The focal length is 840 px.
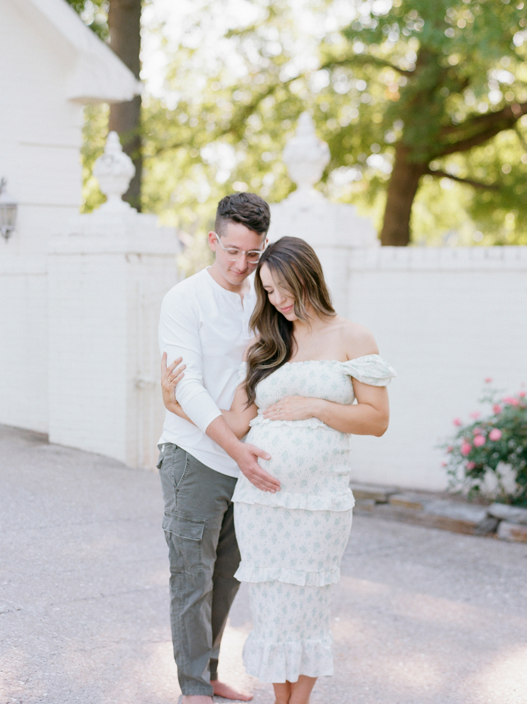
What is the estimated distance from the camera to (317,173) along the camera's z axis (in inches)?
278

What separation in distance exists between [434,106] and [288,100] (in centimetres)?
279

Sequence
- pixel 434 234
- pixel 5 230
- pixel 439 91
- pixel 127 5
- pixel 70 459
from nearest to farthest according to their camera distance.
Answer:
1. pixel 70 459
2. pixel 5 230
3. pixel 127 5
4. pixel 439 91
5. pixel 434 234

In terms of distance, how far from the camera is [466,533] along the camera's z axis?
6.06 m

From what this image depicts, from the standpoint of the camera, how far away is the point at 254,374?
9.76ft

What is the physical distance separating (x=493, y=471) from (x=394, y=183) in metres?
9.17

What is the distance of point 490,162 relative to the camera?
16.4 metres

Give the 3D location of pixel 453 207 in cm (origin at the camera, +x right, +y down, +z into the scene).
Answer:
(492, -374, 2179)

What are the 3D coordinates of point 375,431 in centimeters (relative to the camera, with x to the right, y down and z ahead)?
(39, 28, 294)

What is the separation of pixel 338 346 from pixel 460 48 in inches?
358

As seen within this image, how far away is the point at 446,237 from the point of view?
45501 mm

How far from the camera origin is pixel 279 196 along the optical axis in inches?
680

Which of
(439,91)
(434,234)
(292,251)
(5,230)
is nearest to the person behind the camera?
(292,251)

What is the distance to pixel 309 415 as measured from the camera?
290 cm

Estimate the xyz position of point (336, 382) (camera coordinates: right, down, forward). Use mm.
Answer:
(254, 106, 2916)

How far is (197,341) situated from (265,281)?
0.36 m

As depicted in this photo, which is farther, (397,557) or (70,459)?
(70,459)

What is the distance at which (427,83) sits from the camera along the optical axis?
43.2ft

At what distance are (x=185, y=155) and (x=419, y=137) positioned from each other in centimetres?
564

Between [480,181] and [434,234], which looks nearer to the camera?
[480,181]

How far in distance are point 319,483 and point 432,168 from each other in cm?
1436

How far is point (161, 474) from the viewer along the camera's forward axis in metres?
3.18

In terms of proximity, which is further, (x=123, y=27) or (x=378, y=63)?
(x=378, y=63)
